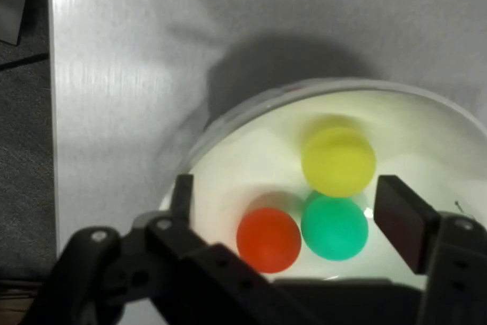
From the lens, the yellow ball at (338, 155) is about 20 cm away.
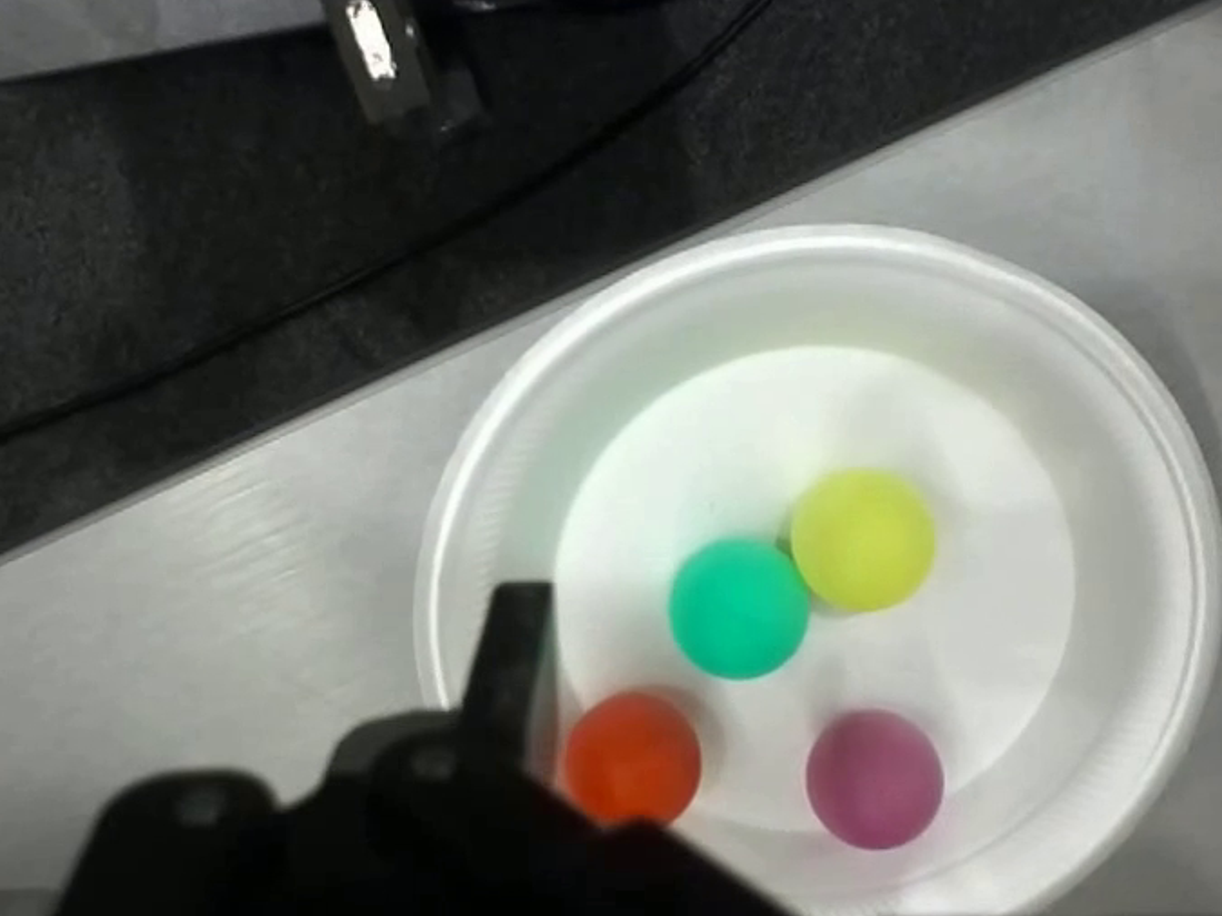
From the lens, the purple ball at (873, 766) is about 37 cm away.
